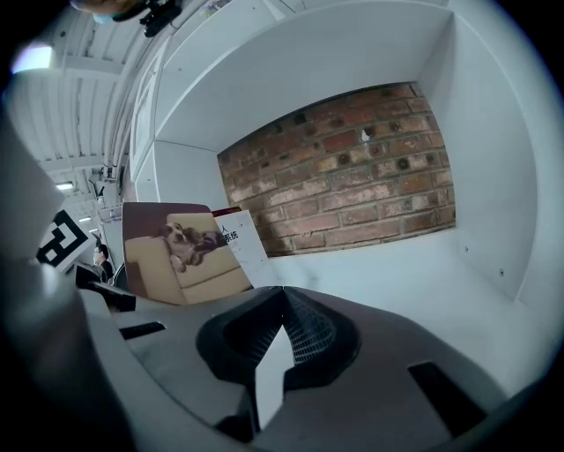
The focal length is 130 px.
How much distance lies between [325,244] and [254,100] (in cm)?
46.1

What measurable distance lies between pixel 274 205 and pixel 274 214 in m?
0.033

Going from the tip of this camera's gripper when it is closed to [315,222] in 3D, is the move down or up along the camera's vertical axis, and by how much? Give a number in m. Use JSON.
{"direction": "up", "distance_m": 0.055}

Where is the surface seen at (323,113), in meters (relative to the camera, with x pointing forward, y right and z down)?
(0.344, 0.129, -0.349)

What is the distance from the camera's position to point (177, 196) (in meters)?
0.294

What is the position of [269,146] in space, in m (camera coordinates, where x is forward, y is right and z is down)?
(0.440, -0.050, -0.278)

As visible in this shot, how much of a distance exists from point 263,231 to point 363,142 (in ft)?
1.527

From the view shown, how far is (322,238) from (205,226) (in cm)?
35.6

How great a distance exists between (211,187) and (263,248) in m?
0.267

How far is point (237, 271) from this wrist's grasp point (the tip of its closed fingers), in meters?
0.117

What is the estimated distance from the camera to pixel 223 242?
213 millimetres

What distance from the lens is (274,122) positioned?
0.411 metres

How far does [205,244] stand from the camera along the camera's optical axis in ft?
0.626

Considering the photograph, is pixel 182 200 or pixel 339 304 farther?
pixel 182 200

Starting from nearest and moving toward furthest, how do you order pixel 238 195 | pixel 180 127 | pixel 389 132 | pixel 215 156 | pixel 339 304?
pixel 339 304 → pixel 180 127 → pixel 389 132 → pixel 215 156 → pixel 238 195

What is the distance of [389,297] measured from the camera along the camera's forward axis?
10.65 inches

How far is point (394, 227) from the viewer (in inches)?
13.45

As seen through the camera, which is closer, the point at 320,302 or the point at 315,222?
the point at 320,302

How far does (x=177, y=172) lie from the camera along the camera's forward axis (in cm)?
29.8

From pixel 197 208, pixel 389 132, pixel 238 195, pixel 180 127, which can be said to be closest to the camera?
pixel 197 208

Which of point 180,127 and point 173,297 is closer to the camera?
point 173,297

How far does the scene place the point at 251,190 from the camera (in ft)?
1.669

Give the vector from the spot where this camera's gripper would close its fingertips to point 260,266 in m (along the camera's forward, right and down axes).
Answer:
(0.300, -0.065, 0.082)

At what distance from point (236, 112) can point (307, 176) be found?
0.274m

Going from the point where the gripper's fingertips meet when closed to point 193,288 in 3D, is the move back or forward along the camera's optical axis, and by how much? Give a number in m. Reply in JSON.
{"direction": "forward", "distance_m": 0.039}

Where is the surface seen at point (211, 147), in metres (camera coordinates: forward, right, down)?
(0.398, -0.252, -0.264)

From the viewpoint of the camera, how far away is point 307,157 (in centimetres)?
40.0
